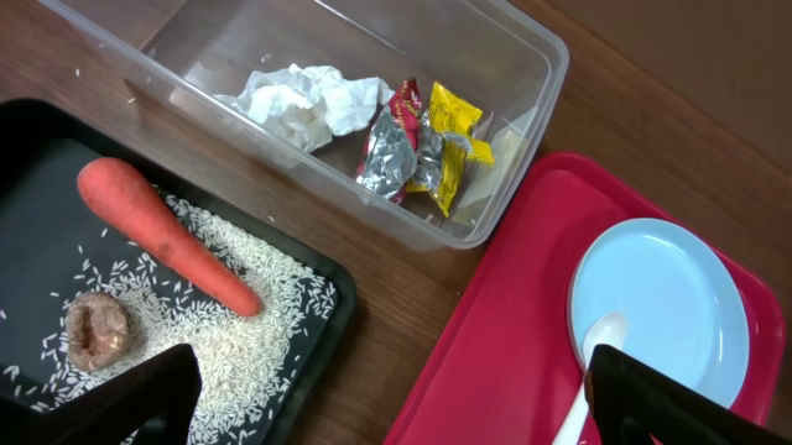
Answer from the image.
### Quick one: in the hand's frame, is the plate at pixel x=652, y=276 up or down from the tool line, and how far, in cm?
14.1 cm down.

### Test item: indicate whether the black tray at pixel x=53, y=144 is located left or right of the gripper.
Left.

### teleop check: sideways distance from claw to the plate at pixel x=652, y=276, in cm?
24.4 cm right.

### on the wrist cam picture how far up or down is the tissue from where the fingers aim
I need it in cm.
2.1 cm up.

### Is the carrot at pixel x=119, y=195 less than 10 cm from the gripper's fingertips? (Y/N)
N.

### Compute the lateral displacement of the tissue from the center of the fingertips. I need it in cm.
6.2 cm left.

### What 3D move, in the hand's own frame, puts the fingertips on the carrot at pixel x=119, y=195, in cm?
18.3 cm left, 2.8 cm down, 17.3 cm forward.

